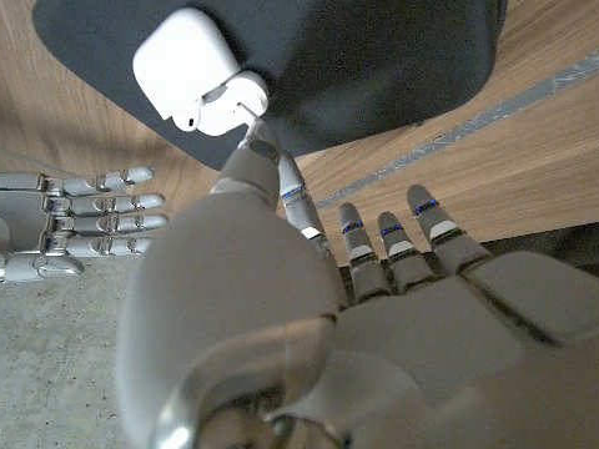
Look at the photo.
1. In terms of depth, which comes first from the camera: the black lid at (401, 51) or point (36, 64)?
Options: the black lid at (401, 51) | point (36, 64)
the black lid at (401, 51)
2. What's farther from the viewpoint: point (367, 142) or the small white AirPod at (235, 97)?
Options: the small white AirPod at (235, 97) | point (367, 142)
point (367, 142)
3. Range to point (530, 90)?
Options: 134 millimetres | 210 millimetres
210 millimetres
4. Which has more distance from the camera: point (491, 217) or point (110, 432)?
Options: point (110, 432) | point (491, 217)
point (110, 432)
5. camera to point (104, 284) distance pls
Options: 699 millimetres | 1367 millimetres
699 millimetres
